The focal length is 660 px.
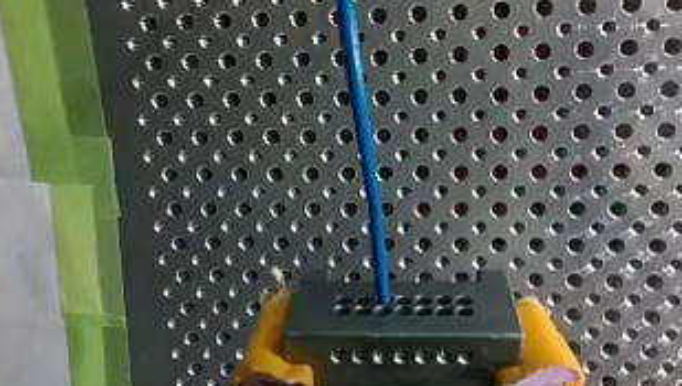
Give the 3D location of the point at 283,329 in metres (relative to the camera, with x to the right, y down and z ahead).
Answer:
(-0.010, 0.024, 0.114)

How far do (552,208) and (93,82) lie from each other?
0.254 m

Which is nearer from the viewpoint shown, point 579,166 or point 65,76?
point 579,166

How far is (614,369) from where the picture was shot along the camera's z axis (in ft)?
1.157

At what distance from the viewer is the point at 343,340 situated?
0.111 metres

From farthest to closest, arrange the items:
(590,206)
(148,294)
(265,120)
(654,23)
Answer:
1. (148,294)
2. (265,120)
3. (590,206)
4. (654,23)

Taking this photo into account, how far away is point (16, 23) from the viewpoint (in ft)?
1.230

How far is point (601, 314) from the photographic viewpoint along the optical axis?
13.64 inches

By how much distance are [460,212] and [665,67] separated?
12.3 centimetres

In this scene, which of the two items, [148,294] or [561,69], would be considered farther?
[148,294]

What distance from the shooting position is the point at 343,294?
12.1cm

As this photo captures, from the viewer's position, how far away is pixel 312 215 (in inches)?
14.53

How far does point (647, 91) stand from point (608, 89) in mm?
19

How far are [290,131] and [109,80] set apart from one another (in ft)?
0.334

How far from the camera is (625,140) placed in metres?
0.323

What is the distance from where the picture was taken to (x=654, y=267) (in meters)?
0.335

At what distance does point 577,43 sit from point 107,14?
9.46 inches

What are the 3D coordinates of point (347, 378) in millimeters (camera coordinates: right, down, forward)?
(1, 32, 114)

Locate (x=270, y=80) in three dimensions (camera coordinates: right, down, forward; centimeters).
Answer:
(-3.6, -5.8, 35.3)

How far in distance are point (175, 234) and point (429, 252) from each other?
145 mm

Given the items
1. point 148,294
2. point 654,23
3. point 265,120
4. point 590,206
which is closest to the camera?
point 654,23

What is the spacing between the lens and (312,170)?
366 mm

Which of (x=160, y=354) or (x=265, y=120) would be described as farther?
(x=160, y=354)
